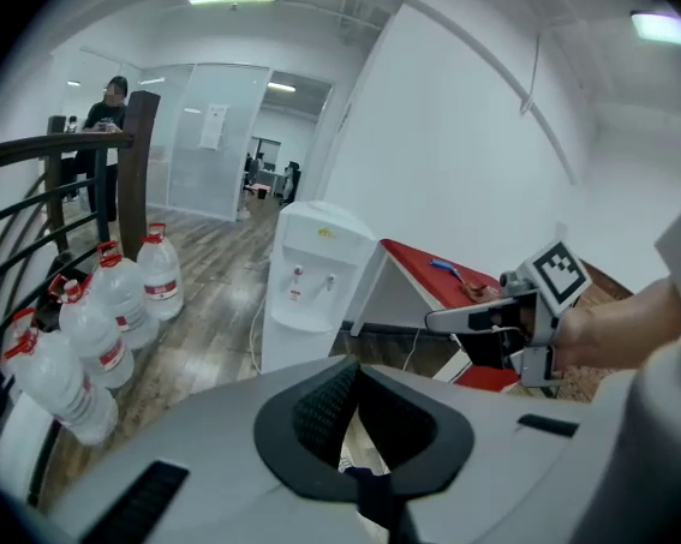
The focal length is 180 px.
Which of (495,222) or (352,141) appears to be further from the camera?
(495,222)

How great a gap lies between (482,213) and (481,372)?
1.12 meters

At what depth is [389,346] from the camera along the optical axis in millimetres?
1319

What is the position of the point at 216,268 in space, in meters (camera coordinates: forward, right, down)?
(1.533, -1.152, -0.042)

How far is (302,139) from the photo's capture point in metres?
4.30

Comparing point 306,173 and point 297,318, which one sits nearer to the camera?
point 297,318

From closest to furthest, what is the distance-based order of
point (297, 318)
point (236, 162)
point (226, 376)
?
point (297, 318) → point (226, 376) → point (236, 162)

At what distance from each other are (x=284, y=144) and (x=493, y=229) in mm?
5279

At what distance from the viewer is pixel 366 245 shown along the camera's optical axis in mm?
545

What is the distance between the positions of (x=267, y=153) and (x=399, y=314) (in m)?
5.55

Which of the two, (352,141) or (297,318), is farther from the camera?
(352,141)

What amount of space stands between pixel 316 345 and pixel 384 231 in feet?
2.33

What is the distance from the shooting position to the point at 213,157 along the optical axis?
2195 millimetres

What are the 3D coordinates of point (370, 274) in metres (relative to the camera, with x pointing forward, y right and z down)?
(1.120, 0.188, 0.014)

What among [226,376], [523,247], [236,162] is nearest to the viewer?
[226,376]

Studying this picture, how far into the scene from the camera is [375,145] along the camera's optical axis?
793 mm

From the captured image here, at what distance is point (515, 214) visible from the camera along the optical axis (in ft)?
3.37

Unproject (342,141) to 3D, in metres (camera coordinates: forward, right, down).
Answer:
(0.772, 0.001, -0.632)

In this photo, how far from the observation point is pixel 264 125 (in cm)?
400.2

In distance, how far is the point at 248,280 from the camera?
5.014ft

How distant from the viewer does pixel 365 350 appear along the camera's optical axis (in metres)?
1.22

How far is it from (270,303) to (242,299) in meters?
0.85

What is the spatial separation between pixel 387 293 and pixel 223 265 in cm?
151.0
